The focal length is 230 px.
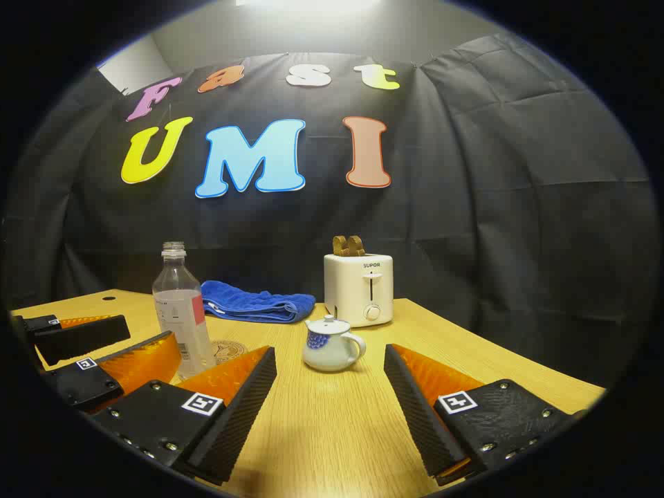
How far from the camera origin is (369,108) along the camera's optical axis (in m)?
0.711

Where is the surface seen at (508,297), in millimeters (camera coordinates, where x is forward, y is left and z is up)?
(449, -486, -145)

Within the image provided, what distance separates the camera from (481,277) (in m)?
0.550

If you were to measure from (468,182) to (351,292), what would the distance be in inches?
22.57

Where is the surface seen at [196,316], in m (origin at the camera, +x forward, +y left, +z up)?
(0.202, 0.153, -0.085)

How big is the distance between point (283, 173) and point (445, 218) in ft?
1.795

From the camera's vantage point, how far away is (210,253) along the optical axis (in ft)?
2.005

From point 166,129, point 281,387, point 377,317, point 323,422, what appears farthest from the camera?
point 166,129

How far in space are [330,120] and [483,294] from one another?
840mm

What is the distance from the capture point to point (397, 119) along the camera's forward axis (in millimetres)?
731

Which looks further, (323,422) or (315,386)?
(315,386)

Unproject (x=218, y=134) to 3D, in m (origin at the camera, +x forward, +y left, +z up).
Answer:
(0.602, 0.394, 0.462)

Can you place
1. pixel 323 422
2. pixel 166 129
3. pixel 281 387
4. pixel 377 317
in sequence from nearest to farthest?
pixel 323 422
pixel 281 387
pixel 377 317
pixel 166 129

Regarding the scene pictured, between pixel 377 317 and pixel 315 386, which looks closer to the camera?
pixel 315 386

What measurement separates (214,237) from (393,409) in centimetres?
65.9

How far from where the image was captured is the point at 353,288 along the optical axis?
16.92 inches

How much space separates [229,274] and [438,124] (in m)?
1.019

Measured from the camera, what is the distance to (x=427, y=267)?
684mm

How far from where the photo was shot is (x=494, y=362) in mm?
227

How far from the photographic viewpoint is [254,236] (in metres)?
0.632

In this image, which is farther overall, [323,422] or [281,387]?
[281,387]

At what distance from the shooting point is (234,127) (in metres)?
0.612

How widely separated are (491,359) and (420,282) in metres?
0.463
